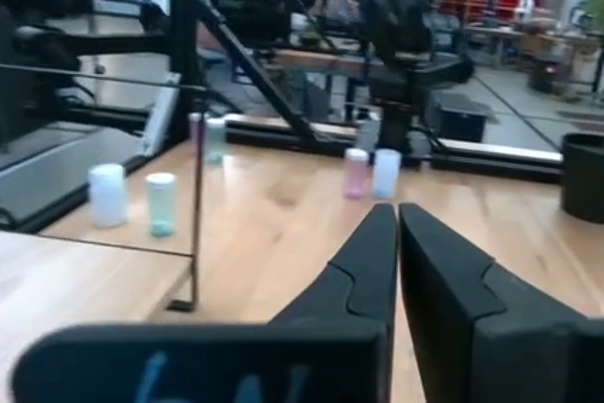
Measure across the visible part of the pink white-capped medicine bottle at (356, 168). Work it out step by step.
True size ≈ 6.7 cm
Endpoints: (355, 198), (358, 149)
Size in the image = √((358 − 355)² + (198 − 149)²) = 49 px
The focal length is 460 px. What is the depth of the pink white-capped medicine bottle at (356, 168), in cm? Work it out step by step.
Distance from the camera = focal length × true size ÷ size in the image = 460 × 6.7 ÷ 49 = 62.9 cm
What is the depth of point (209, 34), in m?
0.820
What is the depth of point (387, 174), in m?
0.627
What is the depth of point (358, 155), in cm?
61.9
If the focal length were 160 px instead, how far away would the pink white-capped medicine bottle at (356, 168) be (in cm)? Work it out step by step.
Distance from the camera = focal length × true size ÷ size in the image = 160 × 6.7 ÷ 49 = 21.9 cm
